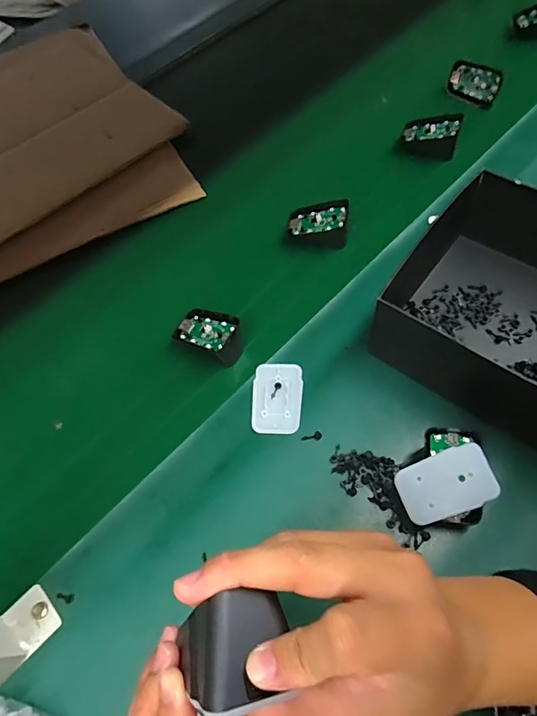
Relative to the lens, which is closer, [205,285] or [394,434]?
[394,434]

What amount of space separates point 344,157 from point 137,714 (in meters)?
0.571

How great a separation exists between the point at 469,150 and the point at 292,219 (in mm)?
250

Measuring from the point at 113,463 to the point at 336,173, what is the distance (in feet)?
1.372

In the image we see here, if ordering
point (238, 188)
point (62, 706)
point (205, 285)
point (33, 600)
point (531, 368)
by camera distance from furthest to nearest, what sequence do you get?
point (238, 188)
point (205, 285)
point (531, 368)
point (33, 600)
point (62, 706)

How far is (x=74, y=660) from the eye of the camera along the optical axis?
33.2cm

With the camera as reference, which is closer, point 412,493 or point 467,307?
point 412,493

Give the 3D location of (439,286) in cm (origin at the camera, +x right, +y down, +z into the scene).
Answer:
(17.2, -7.2, 45.5)

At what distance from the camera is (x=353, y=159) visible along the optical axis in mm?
564

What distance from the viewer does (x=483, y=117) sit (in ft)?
1.965

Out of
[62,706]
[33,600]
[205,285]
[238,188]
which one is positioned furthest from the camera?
[238,188]

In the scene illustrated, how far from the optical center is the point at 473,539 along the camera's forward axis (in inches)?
13.59

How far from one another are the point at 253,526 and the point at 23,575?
0.625 ft

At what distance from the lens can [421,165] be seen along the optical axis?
56.4 centimetres

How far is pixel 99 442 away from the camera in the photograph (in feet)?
1.403

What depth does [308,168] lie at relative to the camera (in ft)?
1.855

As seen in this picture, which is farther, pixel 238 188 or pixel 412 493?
pixel 238 188

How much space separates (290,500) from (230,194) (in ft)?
1.246

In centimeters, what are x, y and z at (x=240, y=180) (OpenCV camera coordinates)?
(-3.6, -22.5, 57.3)

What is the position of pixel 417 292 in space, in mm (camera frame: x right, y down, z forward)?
(149, -66, 453)

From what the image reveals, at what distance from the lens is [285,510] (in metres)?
0.370

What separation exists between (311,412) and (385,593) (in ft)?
0.740

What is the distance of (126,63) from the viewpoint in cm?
72.6
